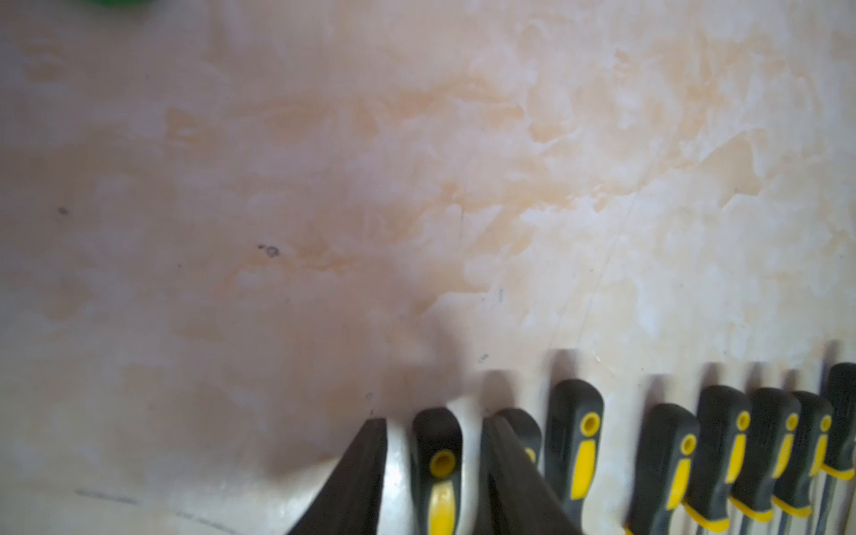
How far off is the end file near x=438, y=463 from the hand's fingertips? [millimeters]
8 millimeters away.
